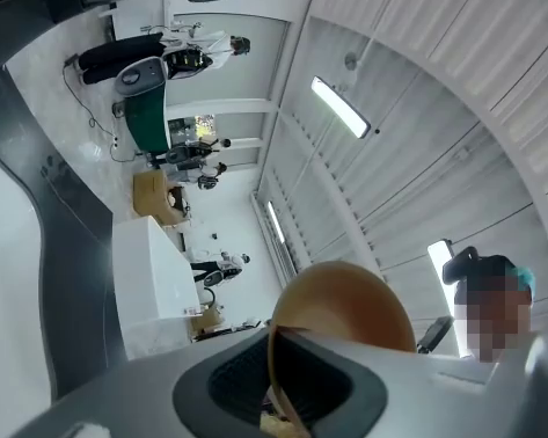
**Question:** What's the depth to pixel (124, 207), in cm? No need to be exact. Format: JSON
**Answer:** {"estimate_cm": 173}

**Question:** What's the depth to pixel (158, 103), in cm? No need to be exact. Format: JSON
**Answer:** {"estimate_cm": 201}

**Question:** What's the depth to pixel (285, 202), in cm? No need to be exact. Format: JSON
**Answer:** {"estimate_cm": 412}

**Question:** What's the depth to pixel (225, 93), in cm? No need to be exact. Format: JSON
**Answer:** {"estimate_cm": 296}

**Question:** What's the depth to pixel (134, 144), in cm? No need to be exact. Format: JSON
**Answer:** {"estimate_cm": 230}

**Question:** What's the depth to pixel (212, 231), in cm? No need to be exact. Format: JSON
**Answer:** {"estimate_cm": 451}

